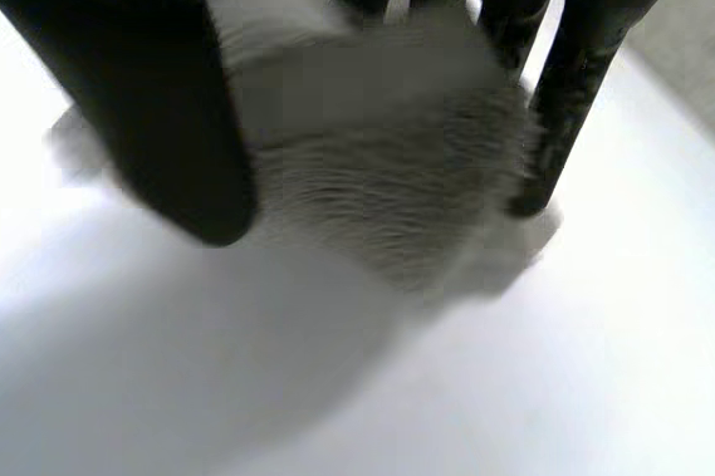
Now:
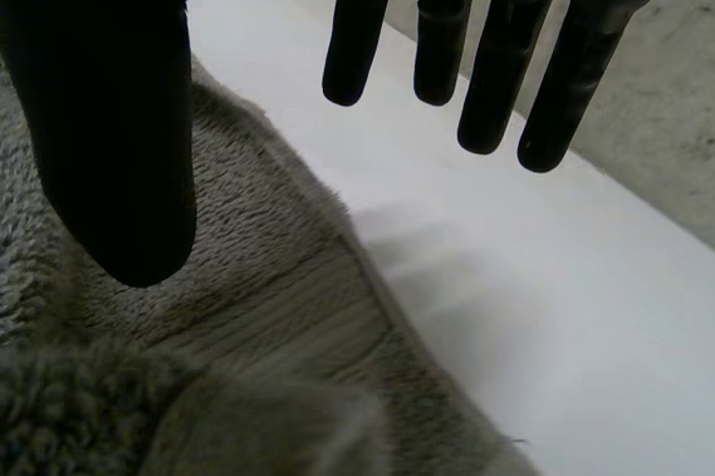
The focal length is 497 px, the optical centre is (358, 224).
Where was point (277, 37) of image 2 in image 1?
out of view
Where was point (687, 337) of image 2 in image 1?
[670, 189]
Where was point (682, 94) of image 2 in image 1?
out of view
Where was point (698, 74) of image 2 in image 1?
out of view
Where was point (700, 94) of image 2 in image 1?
out of view
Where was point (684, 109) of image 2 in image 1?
out of view
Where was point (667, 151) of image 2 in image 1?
[695, 42]
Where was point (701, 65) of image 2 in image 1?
out of view
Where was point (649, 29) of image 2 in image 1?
out of view
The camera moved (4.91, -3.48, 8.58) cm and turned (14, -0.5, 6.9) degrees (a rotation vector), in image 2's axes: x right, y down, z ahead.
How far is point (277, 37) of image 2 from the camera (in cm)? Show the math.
Same point in image 1: out of view, so can't triangulate
Depth by eye ≈ 42.3 cm
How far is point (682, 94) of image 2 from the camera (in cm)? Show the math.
Same point in image 1: out of view, so can't triangulate
Depth by eye ≈ 46.4 cm
